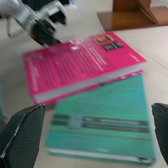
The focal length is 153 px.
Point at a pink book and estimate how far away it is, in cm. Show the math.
Pixel: (78, 64)
Edge pixels: (27, 81), (131, 48)
Size in pixels = sqrt((131 - 27)**2 + (81 - 48)**2) = 109 px
Physical size ~ 24.3 cm
Distance from the camera = focal length * physical size / size in pixels = 153 * 24.3 / 109 = 34.1 cm
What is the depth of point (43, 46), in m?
0.457
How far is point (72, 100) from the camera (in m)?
0.298
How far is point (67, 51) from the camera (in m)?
0.365
